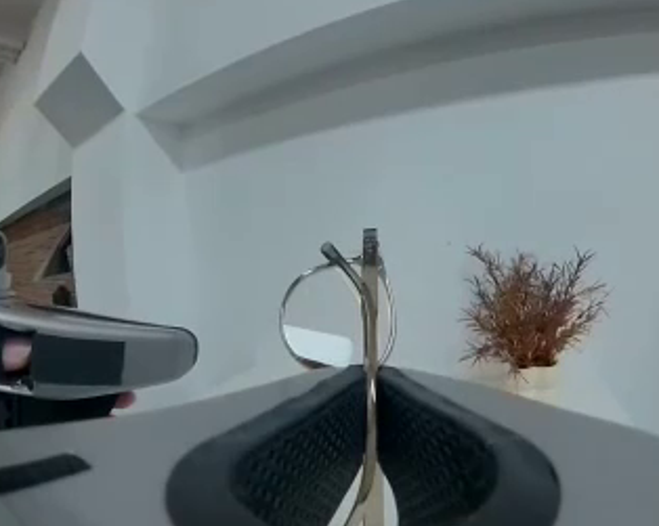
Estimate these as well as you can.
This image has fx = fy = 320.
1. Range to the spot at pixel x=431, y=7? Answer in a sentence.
In camera coordinates, the spot at pixel x=431, y=7 has a depth of 429 millimetres.
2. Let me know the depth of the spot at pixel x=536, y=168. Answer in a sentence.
The picture puts the spot at pixel x=536, y=168 at a depth of 484 millimetres.
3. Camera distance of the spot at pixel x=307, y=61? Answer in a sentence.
The distance from the camera to the spot at pixel x=307, y=61 is 608 millimetres.
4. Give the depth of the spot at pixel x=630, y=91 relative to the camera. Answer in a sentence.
Looking through the camera, the spot at pixel x=630, y=91 is about 373 millimetres away.
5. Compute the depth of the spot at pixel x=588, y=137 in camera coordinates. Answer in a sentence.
The camera sees the spot at pixel x=588, y=137 at a depth of 429 millimetres.
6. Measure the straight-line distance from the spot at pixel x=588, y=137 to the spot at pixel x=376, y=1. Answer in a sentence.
A straight line from the spot at pixel x=588, y=137 to the spot at pixel x=376, y=1 would be 467 millimetres long.
